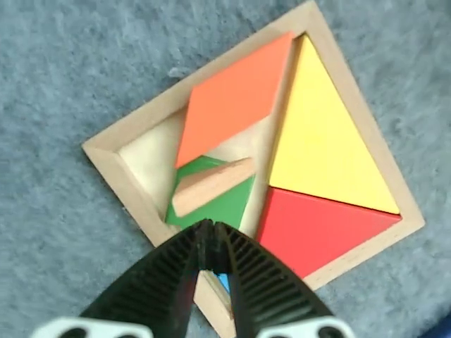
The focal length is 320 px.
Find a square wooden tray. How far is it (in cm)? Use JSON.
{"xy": [134, 153], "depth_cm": 14.9}
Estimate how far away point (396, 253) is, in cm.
17.3
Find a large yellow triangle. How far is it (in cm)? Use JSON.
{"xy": [323, 160], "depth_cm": 14.9}
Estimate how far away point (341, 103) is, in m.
0.145
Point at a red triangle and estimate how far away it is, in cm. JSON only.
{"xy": [307, 230], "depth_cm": 15.5}
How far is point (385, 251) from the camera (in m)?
0.172
